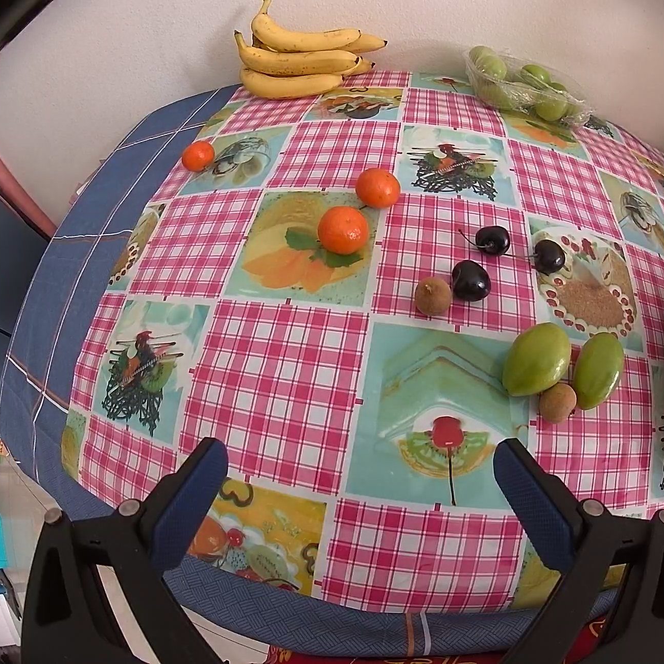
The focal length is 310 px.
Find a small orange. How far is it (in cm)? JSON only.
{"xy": [341, 227], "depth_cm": 21.0}
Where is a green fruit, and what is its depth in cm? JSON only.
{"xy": [538, 360], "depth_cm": 16.6}
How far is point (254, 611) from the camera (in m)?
0.15
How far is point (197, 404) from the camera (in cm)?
20.5
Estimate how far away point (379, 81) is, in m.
0.34
